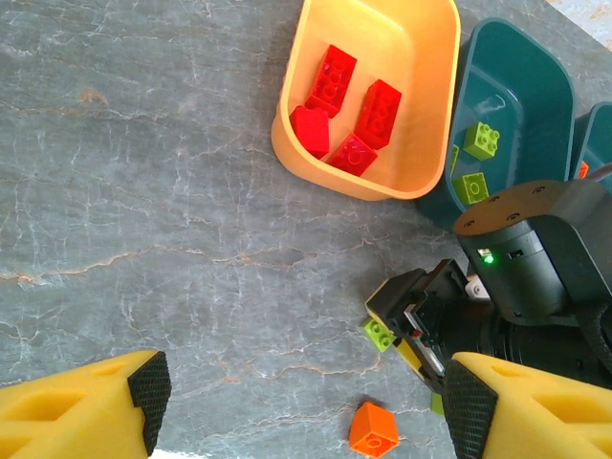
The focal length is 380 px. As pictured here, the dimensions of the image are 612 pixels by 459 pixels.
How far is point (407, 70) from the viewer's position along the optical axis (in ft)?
1.39

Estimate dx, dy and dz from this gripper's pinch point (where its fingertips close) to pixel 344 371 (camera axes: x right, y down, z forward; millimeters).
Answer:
(39, 97, 257)

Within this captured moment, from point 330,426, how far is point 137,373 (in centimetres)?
30.6

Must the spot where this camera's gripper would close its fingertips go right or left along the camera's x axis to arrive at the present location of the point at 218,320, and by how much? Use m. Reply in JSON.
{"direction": "left", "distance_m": 0.070}

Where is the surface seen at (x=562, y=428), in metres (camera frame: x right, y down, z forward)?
(0.041, 0.031, 0.058)

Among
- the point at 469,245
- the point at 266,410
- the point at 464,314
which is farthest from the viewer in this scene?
the point at 266,410

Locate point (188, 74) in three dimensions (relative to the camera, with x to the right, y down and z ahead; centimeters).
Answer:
(-10.0, -14.0, 33.4)

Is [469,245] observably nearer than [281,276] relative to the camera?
Yes

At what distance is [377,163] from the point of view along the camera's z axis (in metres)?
0.39

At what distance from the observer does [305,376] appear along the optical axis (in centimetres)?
33.6

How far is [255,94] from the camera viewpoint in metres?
0.36

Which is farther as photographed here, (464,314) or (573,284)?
(464,314)

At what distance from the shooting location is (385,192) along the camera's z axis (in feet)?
1.04

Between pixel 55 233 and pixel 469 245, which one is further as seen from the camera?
pixel 55 233

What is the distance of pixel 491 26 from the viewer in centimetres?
40.8

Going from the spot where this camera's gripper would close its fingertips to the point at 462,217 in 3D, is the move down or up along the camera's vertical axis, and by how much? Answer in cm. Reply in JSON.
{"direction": "up", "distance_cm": 4.2}

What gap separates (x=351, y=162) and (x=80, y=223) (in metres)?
0.23

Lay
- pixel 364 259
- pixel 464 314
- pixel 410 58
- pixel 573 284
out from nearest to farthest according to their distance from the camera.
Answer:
pixel 573 284, pixel 464 314, pixel 364 259, pixel 410 58

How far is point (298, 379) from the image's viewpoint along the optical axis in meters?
0.33

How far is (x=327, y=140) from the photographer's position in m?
0.34

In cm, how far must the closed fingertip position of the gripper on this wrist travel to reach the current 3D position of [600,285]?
15.1

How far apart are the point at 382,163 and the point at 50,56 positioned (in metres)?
0.31

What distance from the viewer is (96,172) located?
29.5 cm

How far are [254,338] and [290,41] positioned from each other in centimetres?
29.2

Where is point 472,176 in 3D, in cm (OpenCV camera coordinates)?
(19.3, -6.1, 42.1)

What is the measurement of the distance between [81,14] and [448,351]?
0.39 m

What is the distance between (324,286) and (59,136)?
0.829ft
